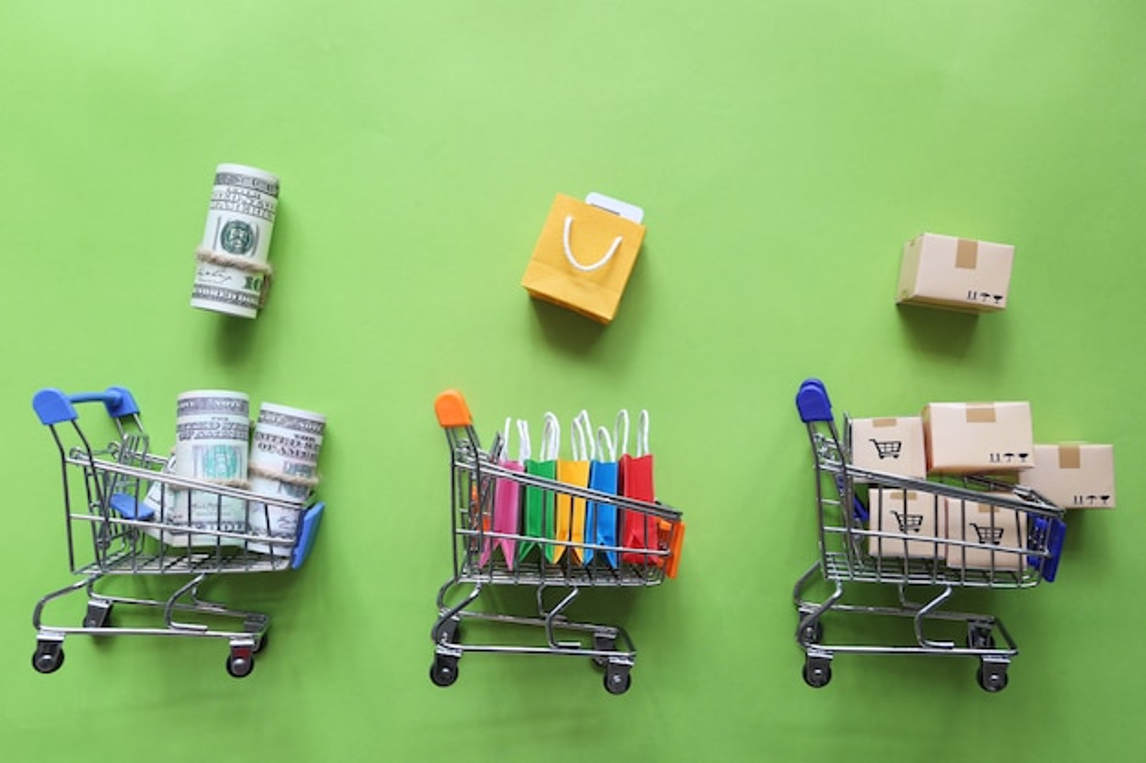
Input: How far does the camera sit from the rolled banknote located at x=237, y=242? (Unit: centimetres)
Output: Roughly 48.8 centimetres.
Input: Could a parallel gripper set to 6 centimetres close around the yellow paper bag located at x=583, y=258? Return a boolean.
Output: True
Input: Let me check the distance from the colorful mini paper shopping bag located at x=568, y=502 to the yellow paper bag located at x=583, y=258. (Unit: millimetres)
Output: I get 113 millimetres.
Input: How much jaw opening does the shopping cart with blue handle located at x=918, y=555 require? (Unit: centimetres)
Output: 10.3 centimetres or so.
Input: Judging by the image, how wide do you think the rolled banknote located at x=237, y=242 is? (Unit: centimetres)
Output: It's about 2.9 centimetres across.
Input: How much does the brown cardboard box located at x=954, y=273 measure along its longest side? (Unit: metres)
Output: Somewhere around 0.050 metres.
